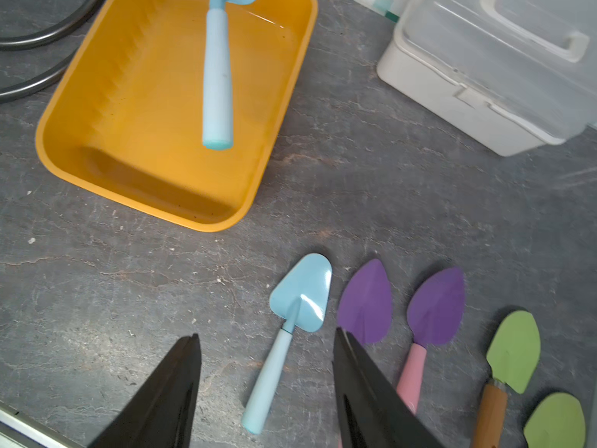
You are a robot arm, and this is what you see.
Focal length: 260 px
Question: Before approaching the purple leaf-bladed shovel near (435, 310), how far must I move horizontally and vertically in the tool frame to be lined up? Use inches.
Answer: Right: 9.2 inches / down: 7.1 inches

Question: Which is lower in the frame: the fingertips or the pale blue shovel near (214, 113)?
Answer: The fingertips

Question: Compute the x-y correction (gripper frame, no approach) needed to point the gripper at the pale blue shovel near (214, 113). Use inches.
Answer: Left: 1.5 inches / up: 2.4 inches

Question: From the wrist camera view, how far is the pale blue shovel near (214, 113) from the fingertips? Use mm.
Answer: Approx. 163 millimeters

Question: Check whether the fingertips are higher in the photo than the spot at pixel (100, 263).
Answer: No

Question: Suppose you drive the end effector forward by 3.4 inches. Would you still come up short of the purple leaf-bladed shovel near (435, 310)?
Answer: Yes

